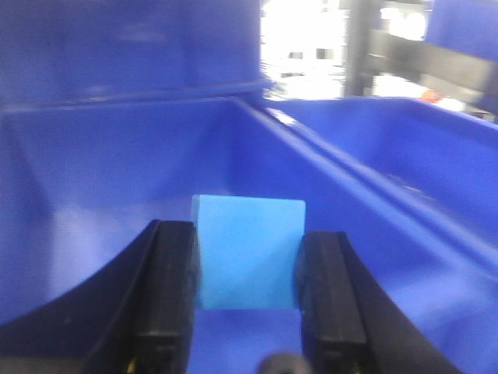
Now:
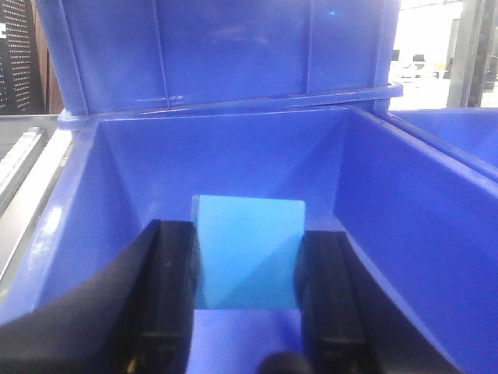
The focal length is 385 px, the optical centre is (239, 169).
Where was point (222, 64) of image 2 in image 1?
[116, 61]
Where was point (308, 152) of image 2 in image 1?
[201, 139]
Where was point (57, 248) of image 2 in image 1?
out of view
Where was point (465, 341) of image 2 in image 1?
hidden
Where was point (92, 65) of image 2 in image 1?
out of view
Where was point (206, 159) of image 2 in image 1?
[106, 147]
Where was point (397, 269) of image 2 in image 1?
hidden
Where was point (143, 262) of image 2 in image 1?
on the gripper
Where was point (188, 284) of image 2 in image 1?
on the gripper
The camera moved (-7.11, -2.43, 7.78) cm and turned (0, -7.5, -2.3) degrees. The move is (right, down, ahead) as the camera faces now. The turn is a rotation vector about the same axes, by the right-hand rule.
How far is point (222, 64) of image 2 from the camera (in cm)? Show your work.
Same point in image 1: (116, 61)
Lens distortion: small
With the camera's turn undone = (116, 61) rotated by (0, 7.5, 2.3) degrees = (174, 61)
Disparity in x = 174 − 222 = -48 px
Pixels from centre = 174 − 239 = -65 px
Depth = (focal length × move right − pixels from centre × move ahead) / disparity = (385 × (-7.11) − (-65) × 7.78) / (-48) = (-2737.35 − (-505.7)) / (-48) = -2231.65 / (-48) = 46.5 cm
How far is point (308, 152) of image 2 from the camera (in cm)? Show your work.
Same point in image 1: (201, 139)
Lens distortion: small
With the camera's turn undone = (201, 139) rotated by (0, 7.5, 2.3) degrees = (253, 139)
Disparity in x = 253 − 308 = -55 px
Pixels from centre = 253 − 239 = 14 px
Depth = (focal length × move right − pixels from centre × move ahead) / disparity = (385 × (-7.11) − 14 × 7.78) / (-55) = (-2737.35 − 108.92) / (-55) = -2846.27 / (-55) = 51.8 cm
